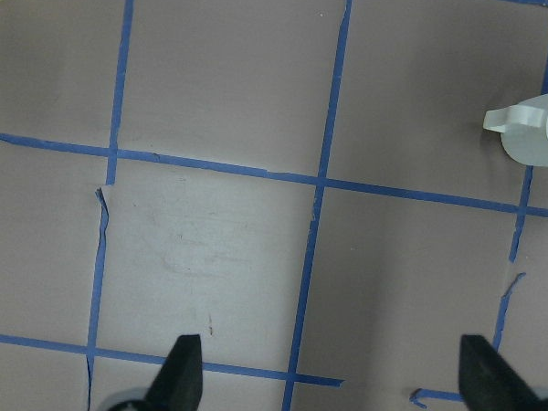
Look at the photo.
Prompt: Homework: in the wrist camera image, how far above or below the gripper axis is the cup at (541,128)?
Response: 9.3 cm up.

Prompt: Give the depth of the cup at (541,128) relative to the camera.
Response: Looks like 40.0 cm.

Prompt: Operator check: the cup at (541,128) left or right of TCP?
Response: I'm going with right.

